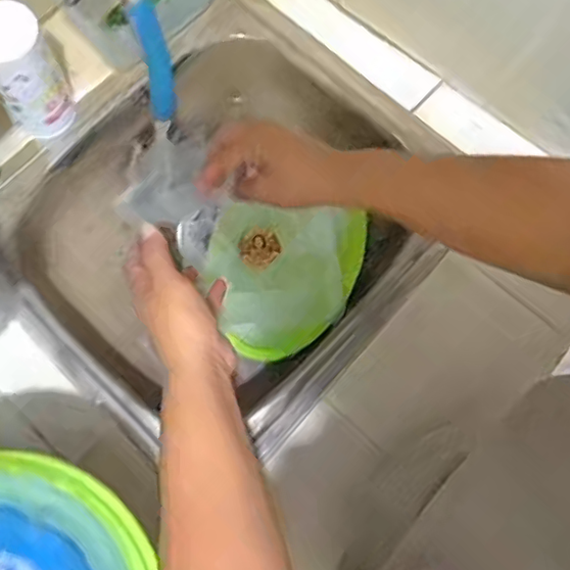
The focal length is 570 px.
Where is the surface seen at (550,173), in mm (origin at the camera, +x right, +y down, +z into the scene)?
(170, -74, 390)

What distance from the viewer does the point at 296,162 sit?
1.502 ft

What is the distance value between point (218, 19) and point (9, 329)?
0.411m

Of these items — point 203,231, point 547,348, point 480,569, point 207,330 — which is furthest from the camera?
point 203,231

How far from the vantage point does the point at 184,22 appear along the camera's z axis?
2.111 feet

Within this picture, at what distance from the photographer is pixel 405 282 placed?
58.1 cm

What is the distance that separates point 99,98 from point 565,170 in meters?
0.454

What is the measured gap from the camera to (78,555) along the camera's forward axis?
1.131ft

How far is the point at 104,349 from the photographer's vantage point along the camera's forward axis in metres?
0.597

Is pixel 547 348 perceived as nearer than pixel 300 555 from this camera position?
No

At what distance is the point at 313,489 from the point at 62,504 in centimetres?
24.5

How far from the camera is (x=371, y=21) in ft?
2.080

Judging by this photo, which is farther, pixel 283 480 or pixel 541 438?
pixel 283 480

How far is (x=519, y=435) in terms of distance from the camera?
35.2 cm

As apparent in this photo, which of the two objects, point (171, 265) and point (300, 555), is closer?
point (171, 265)

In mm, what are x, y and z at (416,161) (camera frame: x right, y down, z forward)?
(96, -92, 434)

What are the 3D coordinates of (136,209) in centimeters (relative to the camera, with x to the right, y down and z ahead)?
(-15.5, -7.8, 58.0)

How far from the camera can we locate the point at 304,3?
25.57 inches

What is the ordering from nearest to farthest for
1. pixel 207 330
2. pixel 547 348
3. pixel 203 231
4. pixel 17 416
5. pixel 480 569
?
pixel 480 569, pixel 207 330, pixel 17 416, pixel 547 348, pixel 203 231

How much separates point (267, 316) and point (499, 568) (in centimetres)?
37.0

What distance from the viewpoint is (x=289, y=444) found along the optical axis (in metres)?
0.536

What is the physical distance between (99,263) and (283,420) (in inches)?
11.91

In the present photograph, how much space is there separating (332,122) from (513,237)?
13.23 inches
